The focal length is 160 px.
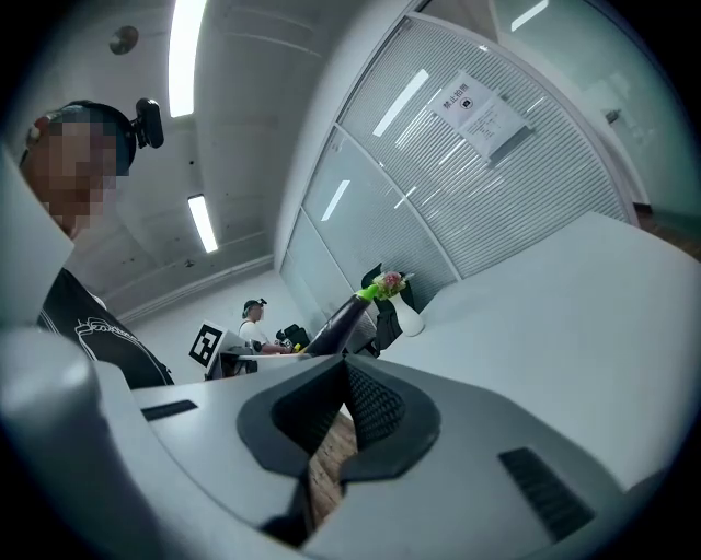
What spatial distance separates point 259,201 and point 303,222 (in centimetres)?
170.7

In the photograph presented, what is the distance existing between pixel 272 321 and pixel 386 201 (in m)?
3.382

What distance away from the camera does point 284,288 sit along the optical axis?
149.91 inches

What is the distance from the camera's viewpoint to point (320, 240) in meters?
2.039

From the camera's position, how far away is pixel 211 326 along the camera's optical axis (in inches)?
7.68

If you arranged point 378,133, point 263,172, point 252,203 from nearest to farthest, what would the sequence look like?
point 378,133 → point 263,172 → point 252,203

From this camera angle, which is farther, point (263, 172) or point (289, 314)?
point (289, 314)

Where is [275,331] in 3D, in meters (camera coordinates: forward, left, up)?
(3.356, 1.629, -1.233)

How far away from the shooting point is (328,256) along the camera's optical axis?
2053mm

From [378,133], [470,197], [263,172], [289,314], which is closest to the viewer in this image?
[470,197]

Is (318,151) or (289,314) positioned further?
(289,314)

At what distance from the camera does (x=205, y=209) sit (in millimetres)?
1641

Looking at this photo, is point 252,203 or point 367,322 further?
point 252,203

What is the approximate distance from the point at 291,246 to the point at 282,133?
1764mm

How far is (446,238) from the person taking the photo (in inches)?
38.72

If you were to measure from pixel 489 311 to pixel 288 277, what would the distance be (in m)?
3.445

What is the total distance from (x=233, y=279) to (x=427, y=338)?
13.724 ft

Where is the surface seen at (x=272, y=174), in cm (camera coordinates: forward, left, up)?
(237.5, 129.9, 170.8)

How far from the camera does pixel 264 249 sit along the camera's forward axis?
154.94 inches

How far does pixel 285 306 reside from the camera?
3653 mm

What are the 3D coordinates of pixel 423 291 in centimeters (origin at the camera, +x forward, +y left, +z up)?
(125.9, -59.1, -12.5)

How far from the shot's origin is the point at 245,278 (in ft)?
11.732

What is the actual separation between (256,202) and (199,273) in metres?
2.231
